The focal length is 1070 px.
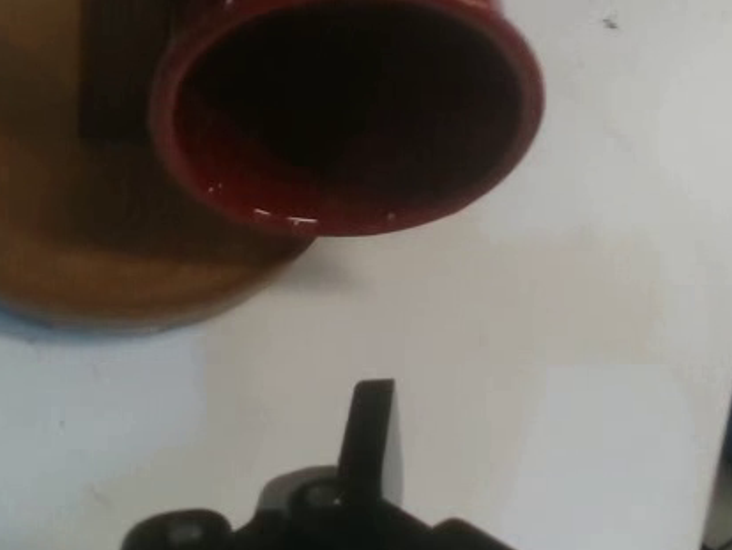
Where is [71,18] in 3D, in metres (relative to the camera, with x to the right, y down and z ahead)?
(-0.094, -0.082, 0.348)

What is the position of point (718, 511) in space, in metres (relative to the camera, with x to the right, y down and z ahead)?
(0.310, 0.208, 0.940)

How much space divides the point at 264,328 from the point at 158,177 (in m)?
0.056

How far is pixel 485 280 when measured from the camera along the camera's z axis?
0.360 meters

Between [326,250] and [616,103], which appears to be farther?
[616,103]

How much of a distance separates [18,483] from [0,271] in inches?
2.23

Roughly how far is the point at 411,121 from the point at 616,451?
125mm

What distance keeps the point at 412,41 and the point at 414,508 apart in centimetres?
14.4

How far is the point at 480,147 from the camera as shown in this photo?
11.60 inches

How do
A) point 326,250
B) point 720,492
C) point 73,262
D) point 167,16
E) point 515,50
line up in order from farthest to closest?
1. point 720,492
2. point 326,250
3. point 73,262
4. point 167,16
5. point 515,50

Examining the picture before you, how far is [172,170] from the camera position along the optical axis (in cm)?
27.4

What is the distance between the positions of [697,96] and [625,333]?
0.121 metres

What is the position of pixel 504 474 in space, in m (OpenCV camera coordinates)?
(0.043, 0.061, 0.330)

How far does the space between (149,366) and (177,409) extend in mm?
15

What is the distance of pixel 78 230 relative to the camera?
1.026ft

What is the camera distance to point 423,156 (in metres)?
0.309

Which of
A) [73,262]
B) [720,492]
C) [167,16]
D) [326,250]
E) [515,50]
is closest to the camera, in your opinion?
[515,50]

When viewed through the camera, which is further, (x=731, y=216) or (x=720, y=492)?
(x=720, y=492)

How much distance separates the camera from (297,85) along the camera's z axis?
33.7 cm

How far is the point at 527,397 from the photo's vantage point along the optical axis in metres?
0.344

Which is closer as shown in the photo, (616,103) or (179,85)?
(179,85)

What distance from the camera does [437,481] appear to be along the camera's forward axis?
32.3cm

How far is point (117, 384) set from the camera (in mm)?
312
